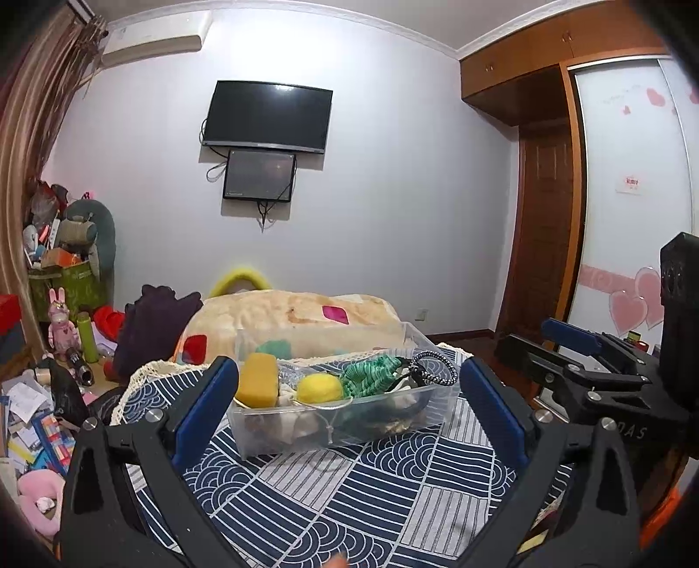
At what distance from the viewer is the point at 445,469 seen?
21.3cm

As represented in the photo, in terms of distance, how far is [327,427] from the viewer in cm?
23.2

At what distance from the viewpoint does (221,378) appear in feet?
0.307

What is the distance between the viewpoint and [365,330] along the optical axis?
0.396m

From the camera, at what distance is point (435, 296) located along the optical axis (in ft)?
6.573

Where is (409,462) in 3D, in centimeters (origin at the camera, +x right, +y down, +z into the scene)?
(6.1, 18.6, 22.7)

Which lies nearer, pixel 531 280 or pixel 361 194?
pixel 361 194

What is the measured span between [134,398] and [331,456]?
275 millimetres

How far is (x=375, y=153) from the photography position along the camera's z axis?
158.5 cm

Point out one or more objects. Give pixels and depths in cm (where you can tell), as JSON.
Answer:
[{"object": "yellow sponge", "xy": [258, 387], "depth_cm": 21.2}, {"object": "yellow ball", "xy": [319, 389], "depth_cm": 24.5}, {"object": "black-and-white cord", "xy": [433, 372]}, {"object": "blue patterned tablecloth", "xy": [350, 498], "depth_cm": 18.6}, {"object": "clear plastic bin", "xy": [350, 431]}, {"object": "beige blanket-covered bed", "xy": [297, 319], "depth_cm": 78.2}]

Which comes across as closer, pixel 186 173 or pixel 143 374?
pixel 143 374

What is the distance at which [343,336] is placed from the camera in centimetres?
38.9

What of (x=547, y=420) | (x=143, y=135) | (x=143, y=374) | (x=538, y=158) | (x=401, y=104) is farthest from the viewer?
(x=538, y=158)

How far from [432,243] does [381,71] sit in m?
1.319

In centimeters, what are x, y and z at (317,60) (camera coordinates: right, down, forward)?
(-21.1, -145.0, 130.4)

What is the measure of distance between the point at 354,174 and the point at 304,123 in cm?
45.1

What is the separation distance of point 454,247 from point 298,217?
46.57 inches

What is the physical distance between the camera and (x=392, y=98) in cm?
151.7
